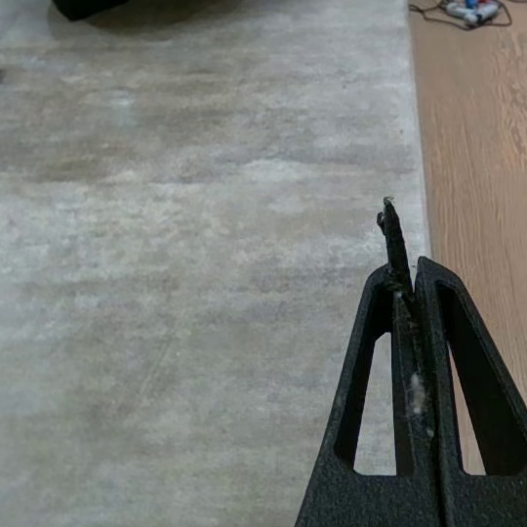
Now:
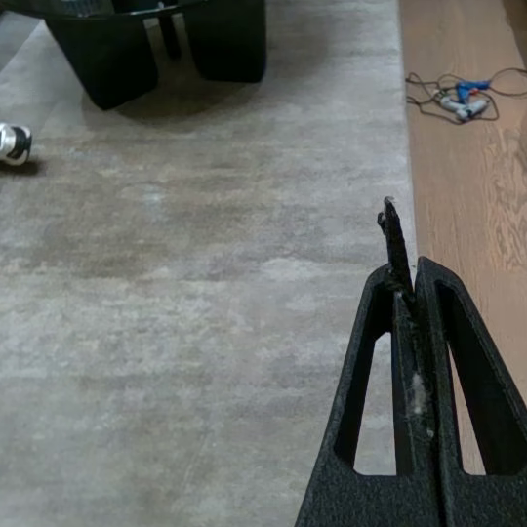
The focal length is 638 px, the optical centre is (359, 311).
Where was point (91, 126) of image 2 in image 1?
[56, 36]
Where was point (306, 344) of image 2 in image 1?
[292, 247]
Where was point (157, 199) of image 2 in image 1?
[126, 104]
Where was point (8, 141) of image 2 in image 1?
out of view
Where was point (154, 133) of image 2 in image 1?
[126, 41]
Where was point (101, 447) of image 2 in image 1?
[42, 358]
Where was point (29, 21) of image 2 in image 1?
out of view
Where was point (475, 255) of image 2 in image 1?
[489, 155]
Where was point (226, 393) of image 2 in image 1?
[196, 299]
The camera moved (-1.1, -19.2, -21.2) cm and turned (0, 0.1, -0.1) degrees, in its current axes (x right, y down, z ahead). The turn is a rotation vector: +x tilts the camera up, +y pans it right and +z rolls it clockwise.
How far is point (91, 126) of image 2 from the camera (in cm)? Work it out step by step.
Same point in image 1: (56, 36)
Lens distortion: small
Corrected for the turn = (56, 36) rotated by (0, -0.1, 0.1) degrees = (55, 35)
Shift in y = 35 - 126 = -91 px
Pixels from centre = 35 - 311 = -276 px
Depth = (focal length * move down - pixels from centre * move ahead) / shift = (638 * (-19.2) - (-276) * (-21.2)) / (-91) = (-12249.6 - 5851.2) / (-91) = -18100.8 / (-91) = 198.9 cm
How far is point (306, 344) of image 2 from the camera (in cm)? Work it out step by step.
Same point in image 1: (292, 247)
Lens distortion: small
Corrected for the turn = (292, 247) rotated by (0, -0.1, 0.1) degrees = (291, 247)
Shift in y = 247 - 344 = -97 px
Pixels from centre = 247 - 311 = -64 px
Depth = (focal length * move down - pixels from centre * move ahead) / shift = (638 * (-19.2) - (-64) * (-21.2)) / (-97) = (-12249.6 - 1356.8) / (-97) = -13606.4 / (-97) = 140.3 cm
